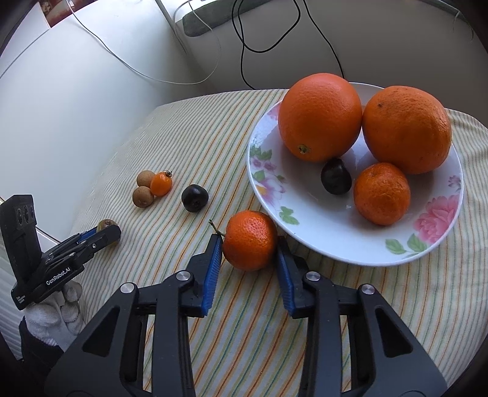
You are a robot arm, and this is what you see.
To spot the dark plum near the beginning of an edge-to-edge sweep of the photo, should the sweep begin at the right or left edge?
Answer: Right
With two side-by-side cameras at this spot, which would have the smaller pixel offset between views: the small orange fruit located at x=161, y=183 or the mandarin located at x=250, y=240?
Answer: The small orange fruit
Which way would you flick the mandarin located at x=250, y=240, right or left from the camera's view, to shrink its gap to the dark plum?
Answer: Right
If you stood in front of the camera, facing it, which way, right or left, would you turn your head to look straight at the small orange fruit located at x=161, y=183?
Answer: Right
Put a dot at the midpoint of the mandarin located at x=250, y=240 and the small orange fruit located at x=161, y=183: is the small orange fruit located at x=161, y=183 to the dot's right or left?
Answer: Left
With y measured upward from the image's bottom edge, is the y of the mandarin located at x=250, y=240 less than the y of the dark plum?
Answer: Yes
